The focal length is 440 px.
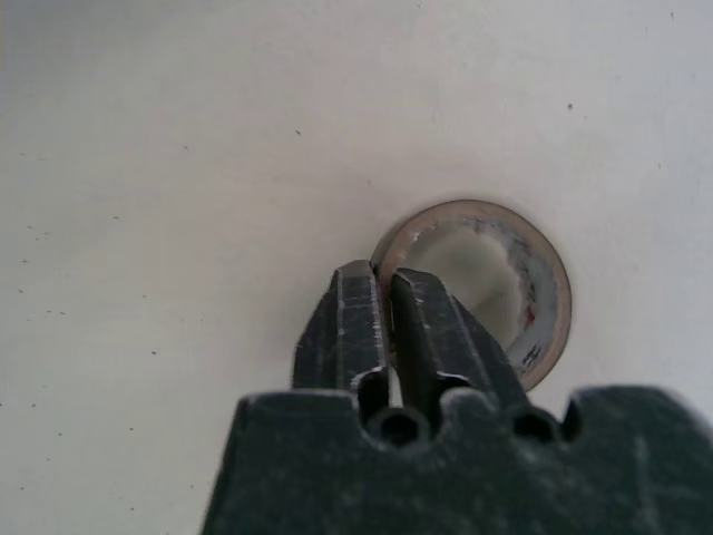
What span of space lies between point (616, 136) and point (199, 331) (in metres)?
0.14

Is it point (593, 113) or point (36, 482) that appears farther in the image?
point (593, 113)

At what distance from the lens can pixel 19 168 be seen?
10.9 cm

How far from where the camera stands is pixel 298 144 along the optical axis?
0.12 metres

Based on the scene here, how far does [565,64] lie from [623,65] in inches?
0.79

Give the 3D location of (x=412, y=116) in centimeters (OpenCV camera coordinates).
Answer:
(1.7, -4.3, 12.4)

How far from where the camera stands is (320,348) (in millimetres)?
71

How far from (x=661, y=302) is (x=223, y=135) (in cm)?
13.6

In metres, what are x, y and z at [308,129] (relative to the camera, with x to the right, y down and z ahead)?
(-0.012, -0.038, 0.120)

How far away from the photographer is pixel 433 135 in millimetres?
124

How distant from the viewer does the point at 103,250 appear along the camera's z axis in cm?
11.2

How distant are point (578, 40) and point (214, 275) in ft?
0.43

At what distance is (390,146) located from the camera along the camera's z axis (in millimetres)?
122

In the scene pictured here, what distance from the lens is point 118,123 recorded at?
0.11 metres

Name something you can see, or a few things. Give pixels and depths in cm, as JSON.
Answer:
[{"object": "roll", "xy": [552, 302], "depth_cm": 12.0}]

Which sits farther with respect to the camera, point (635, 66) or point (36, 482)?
point (635, 66)

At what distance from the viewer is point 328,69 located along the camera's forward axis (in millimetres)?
122
